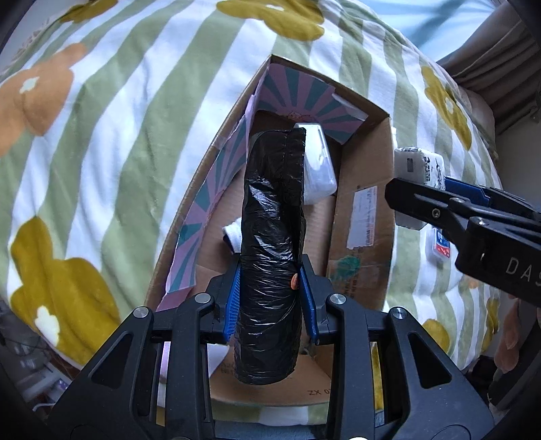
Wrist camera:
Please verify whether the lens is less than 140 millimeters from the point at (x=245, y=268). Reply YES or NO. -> YES.
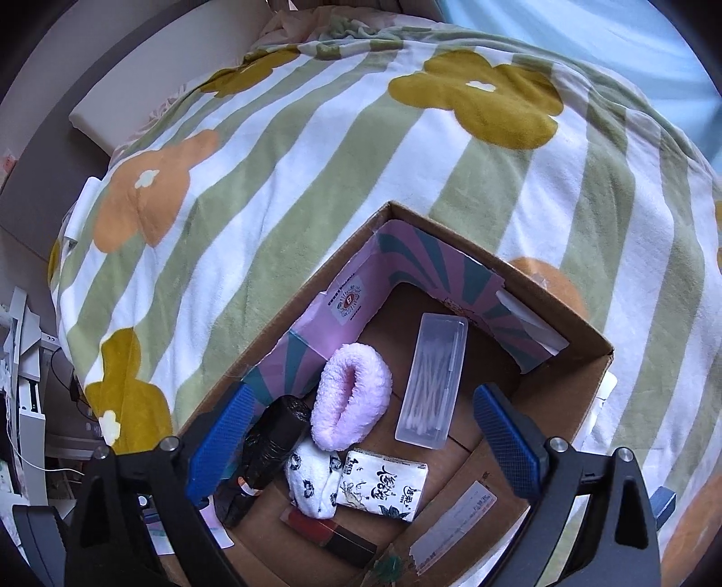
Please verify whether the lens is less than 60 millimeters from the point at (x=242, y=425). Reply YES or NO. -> NO.
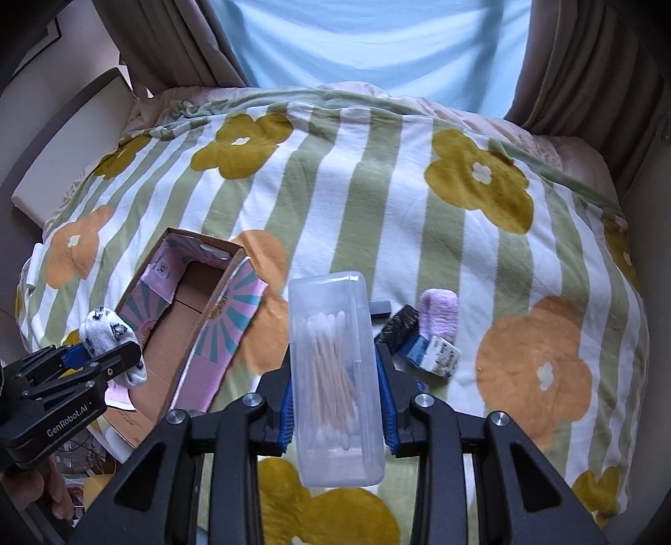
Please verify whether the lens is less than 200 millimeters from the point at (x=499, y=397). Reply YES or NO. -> NO.
